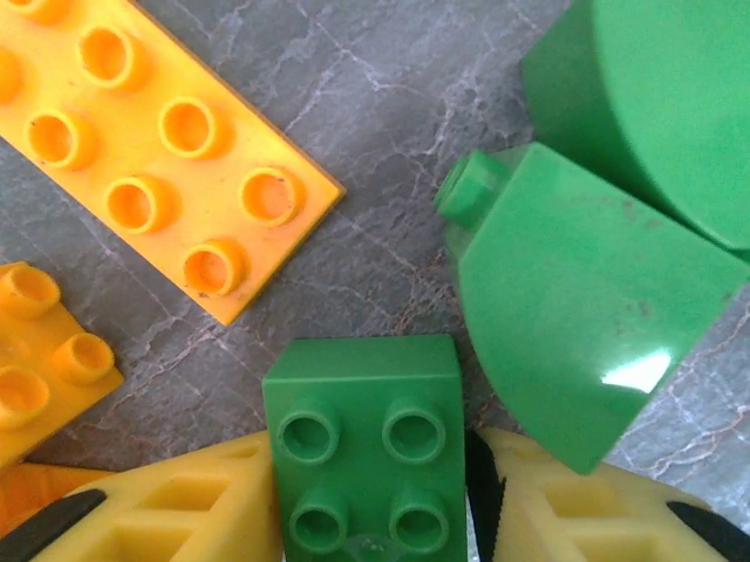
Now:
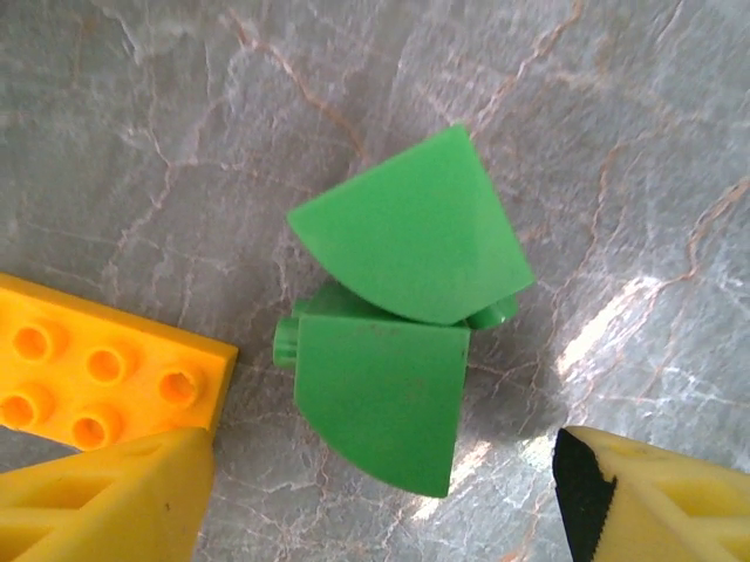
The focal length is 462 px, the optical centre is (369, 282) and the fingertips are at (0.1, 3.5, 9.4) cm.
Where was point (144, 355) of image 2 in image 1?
[239, 140]
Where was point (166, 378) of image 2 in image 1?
[259, 179]
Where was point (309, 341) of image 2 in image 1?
[527, 187]
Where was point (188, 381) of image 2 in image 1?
[285, 194]
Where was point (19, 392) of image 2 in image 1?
[62, 115]
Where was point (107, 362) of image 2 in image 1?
[191, 124]
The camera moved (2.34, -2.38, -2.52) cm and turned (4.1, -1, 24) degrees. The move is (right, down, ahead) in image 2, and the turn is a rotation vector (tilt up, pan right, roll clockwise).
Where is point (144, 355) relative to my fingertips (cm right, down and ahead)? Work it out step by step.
Match in image 1: (239, 140)
Lens distortion: small
Corrected for the turn = (239, 140) rotated by (-4.1, 1, -24) degrees = (211, 237)
Parallax in y = 237 - 355 = -118 px
Pixels from centre = 237 - 282 = -45 px
Depth = (focal length · move down - pixels from centre · move ahead) / parallax = (462 · (-2.38) - (-45) · (-2.52)) / (-118) = (-1099.56 - 113.4) / (-118) = -1212.96 / (-118) = 10.3 cm
Right of the camera = (x - centre x) · depth / focal length = (144 - 369) · 10.3 / 462 = -5.0 cm
Down from the camera = (y - centre y) · depth / focal length = (355 - 282) · 10.3 / 462 = 1.6 cm
From the fingertips = (right, down, depth) - fingertips = (-5.0, 1.6, 10.3) - (0.1, 3.5, 9.4) = (-5.1, -1.9, 0.9) cm
Between the fingers? no
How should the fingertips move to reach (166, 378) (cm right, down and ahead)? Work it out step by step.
Match in image 1: (259, 179)
Lens distortion: small
Corrected for the turn = (259, 179) rotated by (-4.1, 1, -24) degrees = (243, 264)
Parallax in y = 264 - 378 = -114 px
Pixels from centre = 264 - 282 = -18 px
Depth = (focal length · move down - pixels from centre · move ahead) / parallax = (462 · (-2.38) - (-18) · (-2.52)) / (-114) = (-1099.56 - 45.36) / (-114) = -1144.92 / (-114) = 10.0 cm
Right of the camera = (x - centre x) · depth / focal length = (166 - 369) · 10.0 / 462 = -4.4 cm
Down from the camera = (y - centre y) · depth / focal length = (378 - 282) · 10.0 / 462 = 2.1 cm
From the fingertips = (right, down, depth) - fingertips = (-4.4, 2.1, 10.0) - (0.1, 3.5, 9.4) = (-4.5, -1.4, 0.6) cm
Between the fingers? maybe
